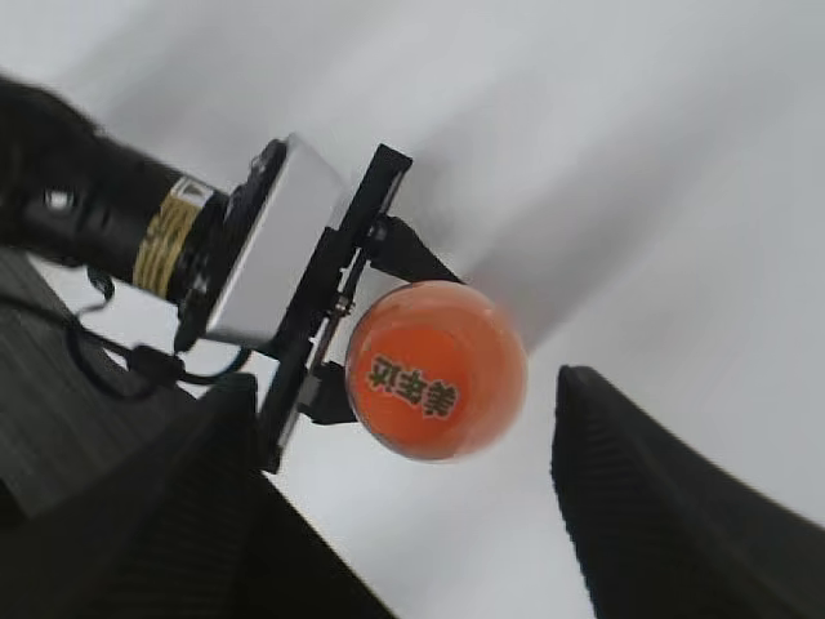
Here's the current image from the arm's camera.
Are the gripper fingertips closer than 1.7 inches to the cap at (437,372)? yes
